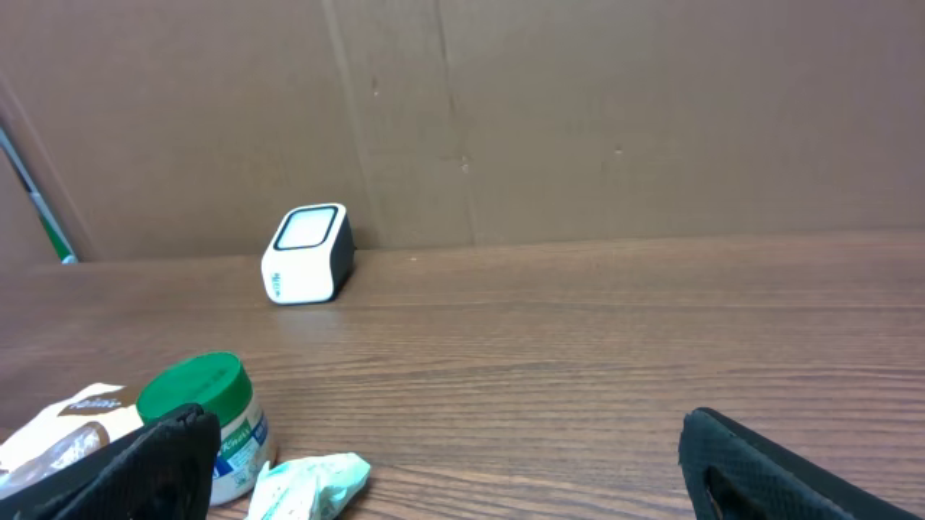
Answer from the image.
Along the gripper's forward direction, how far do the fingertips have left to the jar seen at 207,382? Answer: Something like 173 mm.
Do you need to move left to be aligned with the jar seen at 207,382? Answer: yes
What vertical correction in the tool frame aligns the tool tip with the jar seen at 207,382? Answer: Go 131 mm down.
